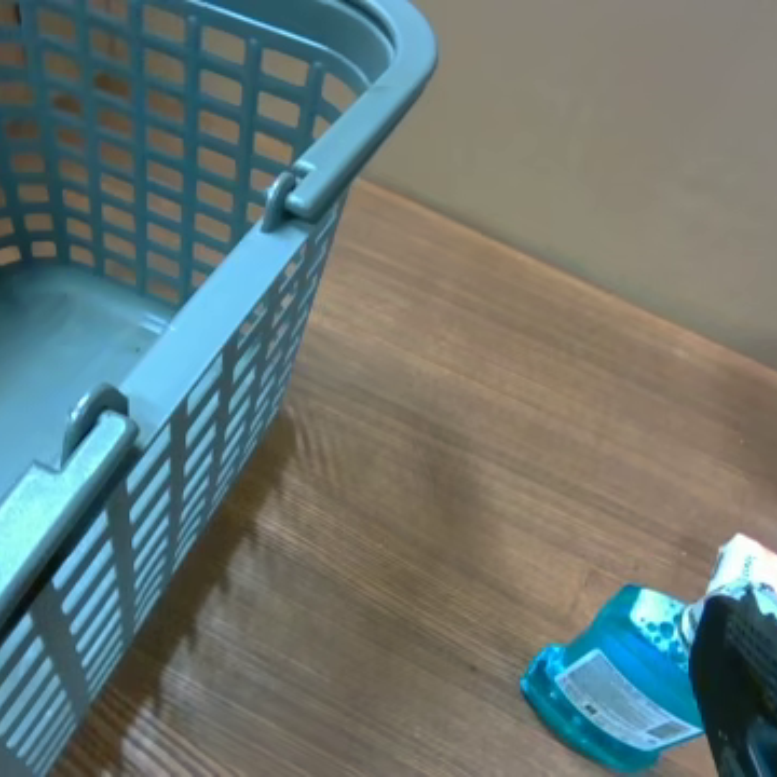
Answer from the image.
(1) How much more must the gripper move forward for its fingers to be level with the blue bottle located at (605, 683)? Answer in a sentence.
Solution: To be level with the blue bottle located at (605, 683), the gripper must still advance 0.176 m.
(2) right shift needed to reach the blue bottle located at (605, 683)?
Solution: Yep.
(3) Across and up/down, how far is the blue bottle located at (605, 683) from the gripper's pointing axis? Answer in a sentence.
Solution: The alignment correction needed for the blue bottle located at (605, 683) in the gripper's frame is 0.130 m right and 0.210 m down.
